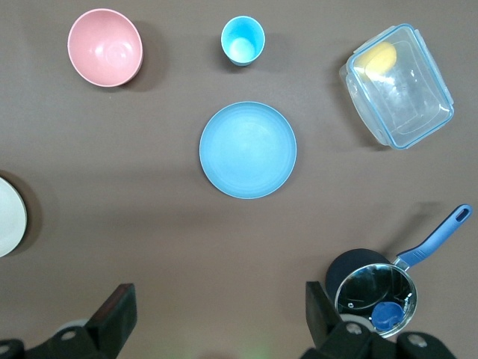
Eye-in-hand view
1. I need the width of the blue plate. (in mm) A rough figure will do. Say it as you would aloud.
Two hundred five millimetres.
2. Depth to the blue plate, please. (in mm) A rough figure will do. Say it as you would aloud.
Six hundred fourteen millimetres.
